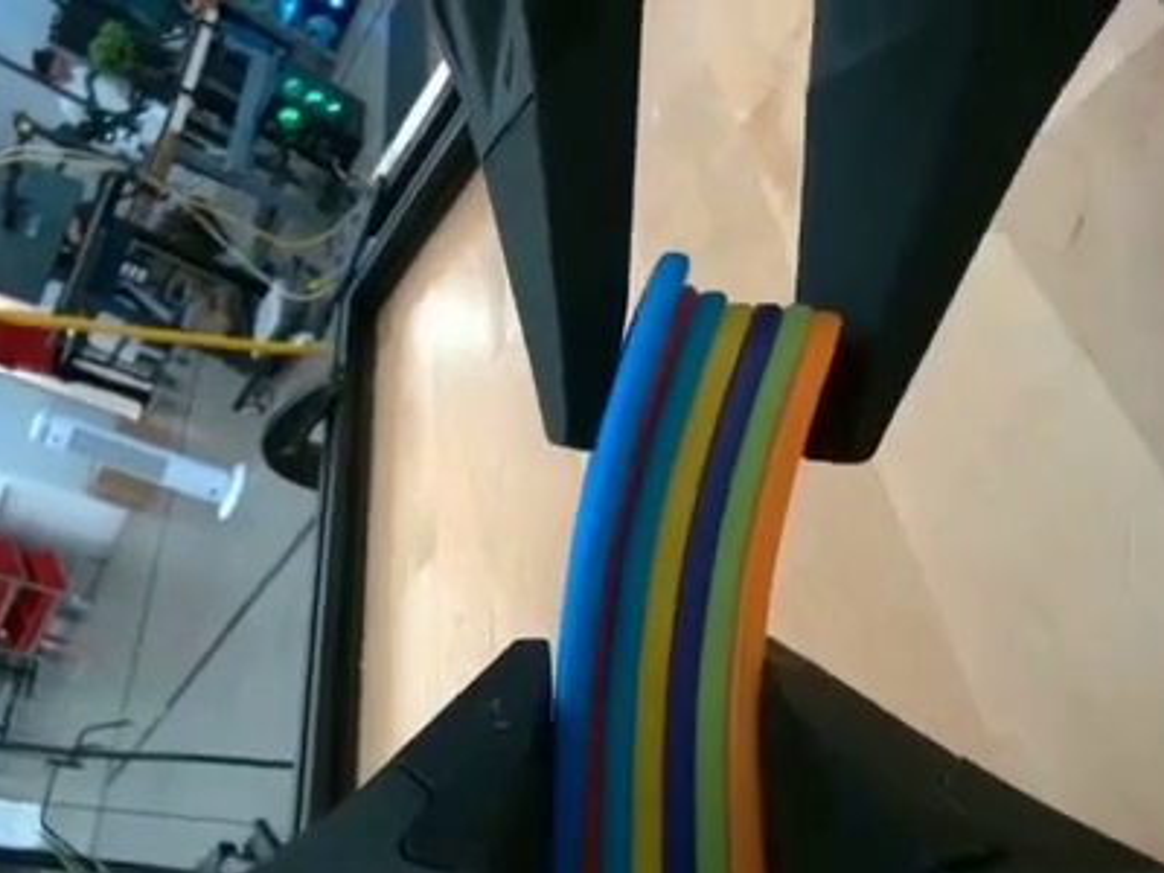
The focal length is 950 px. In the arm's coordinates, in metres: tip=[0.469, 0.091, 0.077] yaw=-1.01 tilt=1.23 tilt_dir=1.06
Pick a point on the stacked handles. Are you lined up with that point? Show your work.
Stacked handles: pixel (676, 630)
Where the gripper would land if lowered straight down: (1048, 835)
Offset right in the image ≈ 0.017 m (measured parallel to the ground, though from here the point appears left of the landing spot)
Offset up in the image ≈ -0.003 m
Image right, in the arm's axes = (cos(yaw), sin(yaw)) = (cos(-1.01), sin(-1.01)) = (0.532, -0.847)
Image up, in the arm's axes = (-sin(yaw), cos(yaw)) = (0.847, 0.532)
Move = offset right * image right + offset up * image up = 0.017 * (0.532, -0.847) + (-0.003) * (0.847, 0.532) = (0.007, -0.016) m
Target = tip + move = (0.469, 0.091) + (0.007, -0.016) = (0.476, 0.075) m
Length of the move = sqrt(0.007^2 + (-0.016)^2) = 0.017 m
Lined up (within 0.02 m)? 0.017 < 0.02, so yes
